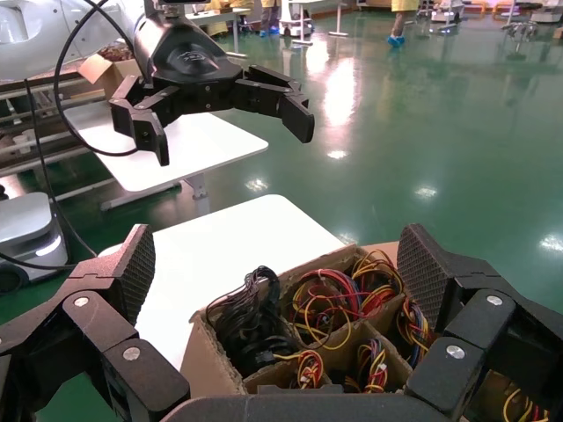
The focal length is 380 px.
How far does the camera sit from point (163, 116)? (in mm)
279 millimeters
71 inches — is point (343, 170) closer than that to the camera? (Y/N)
N
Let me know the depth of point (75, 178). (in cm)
243.2 centimeters
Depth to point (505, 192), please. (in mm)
2327 millimeters
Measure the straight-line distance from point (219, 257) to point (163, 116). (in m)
0.665 meters
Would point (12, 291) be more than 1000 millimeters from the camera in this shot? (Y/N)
Y
